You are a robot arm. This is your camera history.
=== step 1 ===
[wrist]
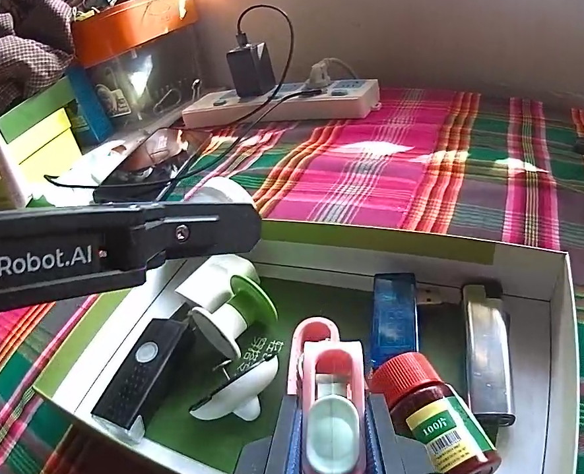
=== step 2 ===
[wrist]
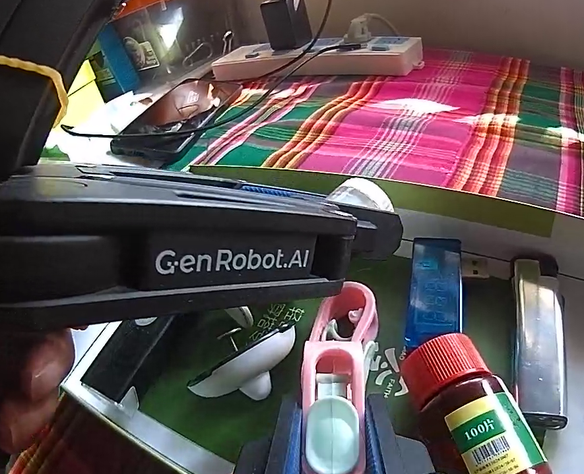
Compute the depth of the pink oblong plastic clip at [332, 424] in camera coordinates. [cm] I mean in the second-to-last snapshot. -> It's 9.5 centimetres away.
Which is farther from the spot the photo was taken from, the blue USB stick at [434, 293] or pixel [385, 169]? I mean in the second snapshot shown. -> Pixel [385, 169].
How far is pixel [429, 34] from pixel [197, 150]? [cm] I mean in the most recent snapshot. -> Around 35.5 centimetres.
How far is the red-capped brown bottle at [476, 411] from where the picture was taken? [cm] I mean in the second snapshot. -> About 9.7 centimetres.
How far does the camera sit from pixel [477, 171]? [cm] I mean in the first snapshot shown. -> Roughly 30.3 centimetres.
